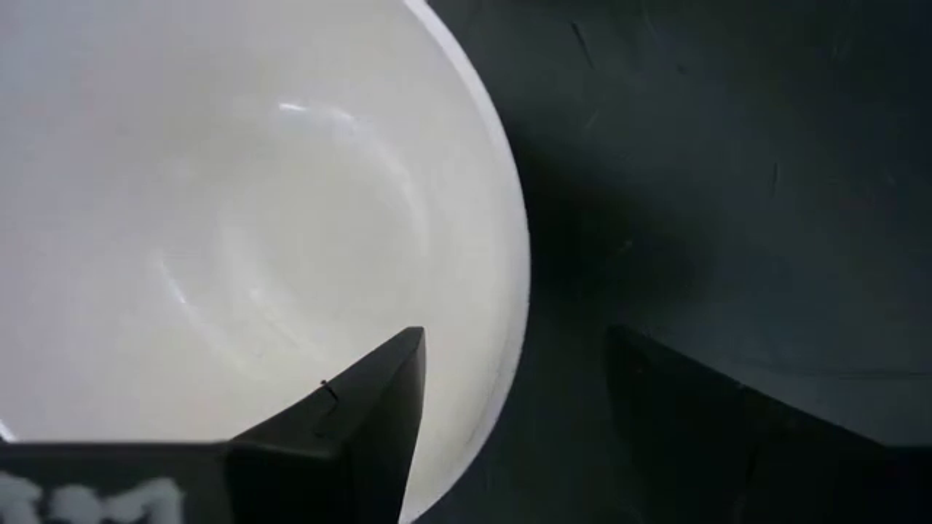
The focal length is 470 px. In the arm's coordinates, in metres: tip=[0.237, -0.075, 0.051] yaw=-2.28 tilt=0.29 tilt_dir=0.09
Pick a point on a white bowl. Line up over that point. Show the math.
White bowl: at (264, 210)
Spot straight below the gripper: (531, 284)
Error right in the picture ≈ -0.099 m
Error up in the picture ≈ 0.027 m
Picture right, in the arm's axes = (cos(yaw), sin(yaw)) = (cos(-2.28), sin(-2.28)) = (-0.651, -0.759)
Picture up, in the arm's axes = (-sin(yaw), cos(yaw)) = (0.759, -0.651)
Move = error right × picture right + error up × picture up = -0.099 × (-0.651, -0.759) + 0.027 × (0.759, -0.651) = (0.085, 0.058) m
Goal = tip + move = (0.237, -0.075) + (0.085, 0.058) = (0.322, -0.017) m
Distance to move = √(0.085² + 0.058²) = 0.103 m
Lined up to begin with (within 0.02 m)? 0.103 ≥ 0.02, so no
